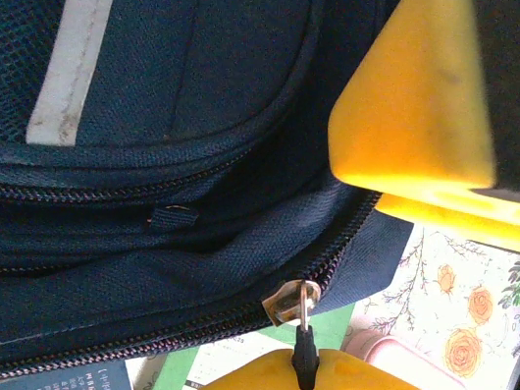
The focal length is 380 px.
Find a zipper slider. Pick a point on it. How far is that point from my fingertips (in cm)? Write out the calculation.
Where the fingertips would meet: pixel (307, 369), depth ≈ 9.4 cm
Zipper slider: pixel (282, 306), depth ≈ 8.5 cm
Ahead = object depth − fingertip depth = 8.5 − 9.4 = -0.9 cm
Right of the fingertips ≈ -0.6 cm
Down from the fingertips ≈ -1.7 cm
Total distance = √(ahead² + right² + down²) = √((-0.9)² + (-0.6)² + (-1.7)²) = 2.0 cm
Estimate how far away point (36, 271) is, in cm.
9.2
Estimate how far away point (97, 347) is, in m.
0.085
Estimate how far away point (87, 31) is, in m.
0.093
